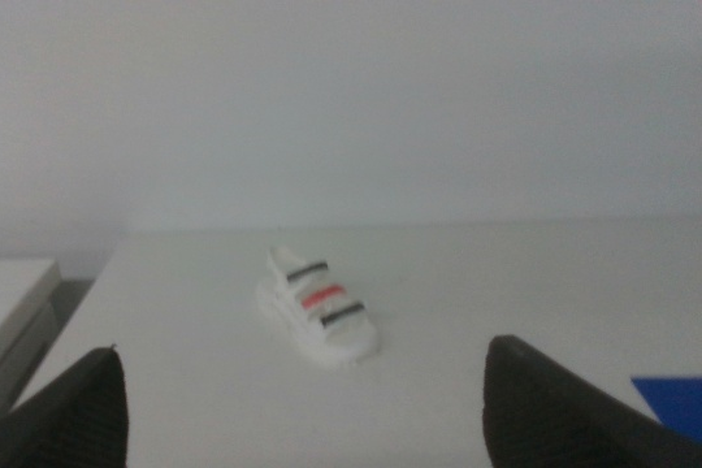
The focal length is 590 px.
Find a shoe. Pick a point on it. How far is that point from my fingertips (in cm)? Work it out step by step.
Where the fingertips would meet: pixel (310, 378), depth ≈ 11.9 cm
Shoe: pixel (317, 308), depth ≈ 43.5 cm
Ahead = object depth − fingertip depth = 43.5 − 11.9 = 31.6 cm
Right of the fingertips ≈ 1.5 cm
Down from the fingertips ≈ 2.5 cm
Distance = √(ahead² + right² + down²) = √(31.6² + 1.5² + 2.5²) = 31.7 cm
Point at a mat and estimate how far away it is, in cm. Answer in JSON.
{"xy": [670, 403], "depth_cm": 37.5}
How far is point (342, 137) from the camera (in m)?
0.604
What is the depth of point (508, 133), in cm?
60.1
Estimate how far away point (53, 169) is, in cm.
62.7
